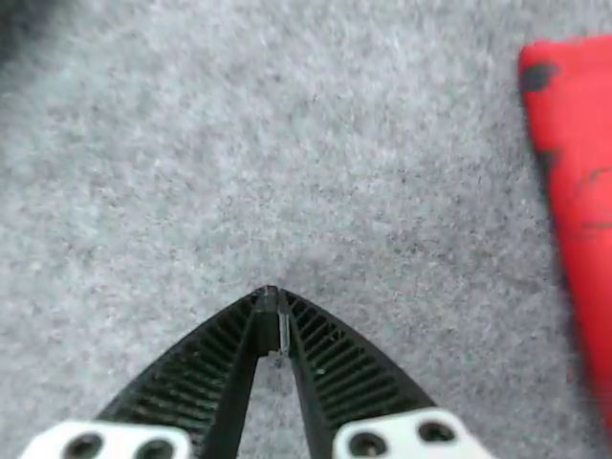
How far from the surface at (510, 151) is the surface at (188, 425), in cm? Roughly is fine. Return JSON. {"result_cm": 12}
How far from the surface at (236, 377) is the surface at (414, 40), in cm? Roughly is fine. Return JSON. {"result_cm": 11}
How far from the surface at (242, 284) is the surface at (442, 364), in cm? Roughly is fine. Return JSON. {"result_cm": 7}
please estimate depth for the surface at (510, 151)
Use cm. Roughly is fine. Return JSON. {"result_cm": 13}
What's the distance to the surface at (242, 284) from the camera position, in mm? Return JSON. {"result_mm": 129}
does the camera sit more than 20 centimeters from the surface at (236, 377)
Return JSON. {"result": false}
